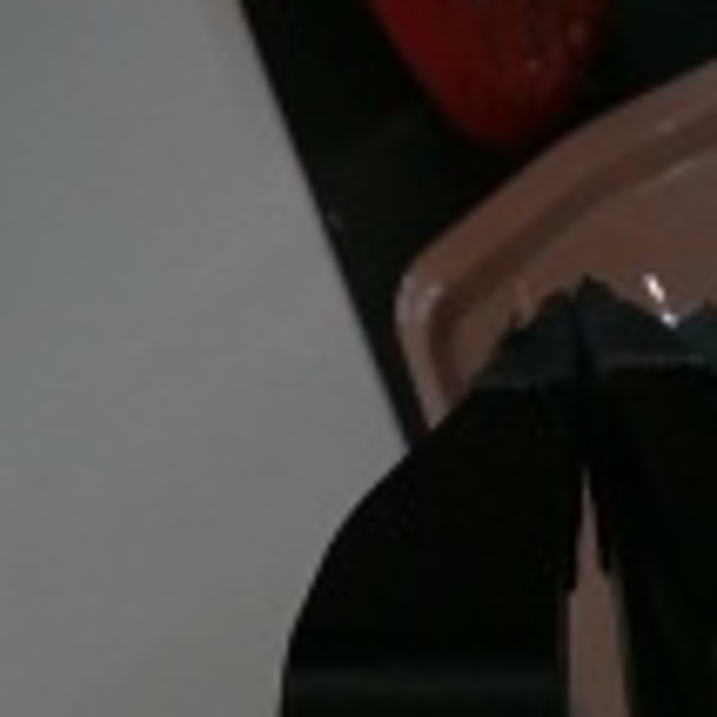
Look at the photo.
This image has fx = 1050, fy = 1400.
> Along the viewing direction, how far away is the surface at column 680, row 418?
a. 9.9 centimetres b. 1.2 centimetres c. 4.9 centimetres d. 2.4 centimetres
a
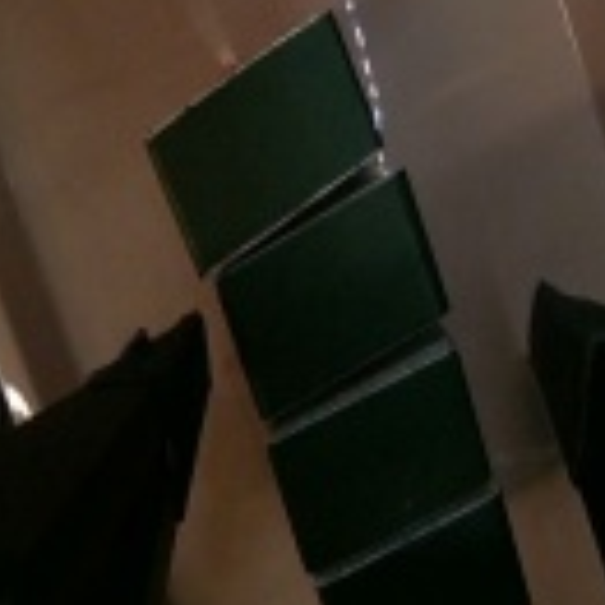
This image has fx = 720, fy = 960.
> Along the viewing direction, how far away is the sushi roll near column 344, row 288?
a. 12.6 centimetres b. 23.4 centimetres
a
